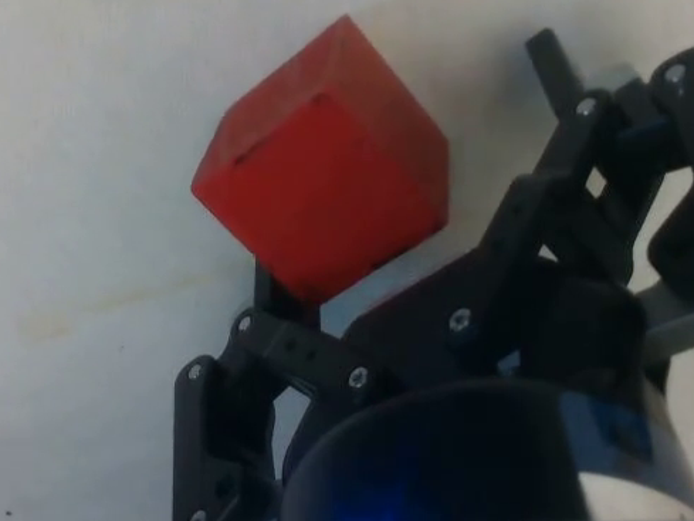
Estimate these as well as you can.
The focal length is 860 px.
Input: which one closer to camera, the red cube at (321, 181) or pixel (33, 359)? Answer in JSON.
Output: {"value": "red cube at (321, 181)"}
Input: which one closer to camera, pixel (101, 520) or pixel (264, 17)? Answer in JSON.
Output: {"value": "pixel (264, 17)"}
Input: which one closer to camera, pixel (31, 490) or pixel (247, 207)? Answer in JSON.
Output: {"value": "pixel (247, 207)"}
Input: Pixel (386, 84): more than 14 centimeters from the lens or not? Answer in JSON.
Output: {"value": true}
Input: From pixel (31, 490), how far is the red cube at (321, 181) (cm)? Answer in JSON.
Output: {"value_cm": 24.0}
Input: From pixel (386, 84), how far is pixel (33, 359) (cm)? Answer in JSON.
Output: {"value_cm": 18.3}
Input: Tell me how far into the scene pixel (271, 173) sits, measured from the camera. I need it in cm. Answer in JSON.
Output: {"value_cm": 21.6}
